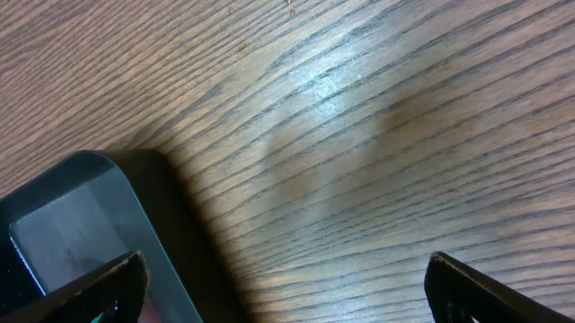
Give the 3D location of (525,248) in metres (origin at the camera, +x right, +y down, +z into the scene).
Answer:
(0.122, 0.045, 0.146)

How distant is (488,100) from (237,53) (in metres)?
0.129

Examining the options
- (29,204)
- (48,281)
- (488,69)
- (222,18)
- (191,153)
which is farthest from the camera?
(48,281)

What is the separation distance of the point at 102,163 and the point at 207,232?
0.271ft

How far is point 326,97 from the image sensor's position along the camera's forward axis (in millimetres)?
154

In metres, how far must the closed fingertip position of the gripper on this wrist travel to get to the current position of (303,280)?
0.098

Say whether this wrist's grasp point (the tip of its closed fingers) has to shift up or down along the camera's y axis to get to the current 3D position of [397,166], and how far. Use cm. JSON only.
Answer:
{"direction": "up", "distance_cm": 3.2}

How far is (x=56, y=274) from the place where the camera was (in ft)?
0.778

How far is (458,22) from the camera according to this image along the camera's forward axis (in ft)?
0.434

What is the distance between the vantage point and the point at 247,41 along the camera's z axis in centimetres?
15.9

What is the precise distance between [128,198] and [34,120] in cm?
9.4

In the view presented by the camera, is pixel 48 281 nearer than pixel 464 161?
No

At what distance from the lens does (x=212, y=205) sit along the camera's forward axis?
18.8 cm

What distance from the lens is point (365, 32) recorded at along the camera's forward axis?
5.62 inches

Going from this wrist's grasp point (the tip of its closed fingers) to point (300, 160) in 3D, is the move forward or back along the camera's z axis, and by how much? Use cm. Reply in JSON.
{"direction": "forward", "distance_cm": 7.1}

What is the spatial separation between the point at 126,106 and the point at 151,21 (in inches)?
2.20

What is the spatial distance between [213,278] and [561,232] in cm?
18.7

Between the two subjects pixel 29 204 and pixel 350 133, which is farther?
pixel 29 204

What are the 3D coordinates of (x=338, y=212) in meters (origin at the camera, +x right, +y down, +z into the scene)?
(0.031, 0.030, 0.167)

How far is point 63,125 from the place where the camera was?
205 millimetres

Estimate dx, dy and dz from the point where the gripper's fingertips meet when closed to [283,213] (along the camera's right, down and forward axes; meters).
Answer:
(-0.001, -0.002, 0.082)

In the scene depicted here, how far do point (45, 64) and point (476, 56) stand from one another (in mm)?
261

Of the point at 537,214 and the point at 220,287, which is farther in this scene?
the point at 220,287

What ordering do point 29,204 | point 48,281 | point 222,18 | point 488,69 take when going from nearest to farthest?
point 488,69, point 222,18, point 29,204, point 48,281

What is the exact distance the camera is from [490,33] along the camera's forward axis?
0.130 m

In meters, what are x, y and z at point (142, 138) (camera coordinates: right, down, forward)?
(-0.093, -0.014, 0.190)

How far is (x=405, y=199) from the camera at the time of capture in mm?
156
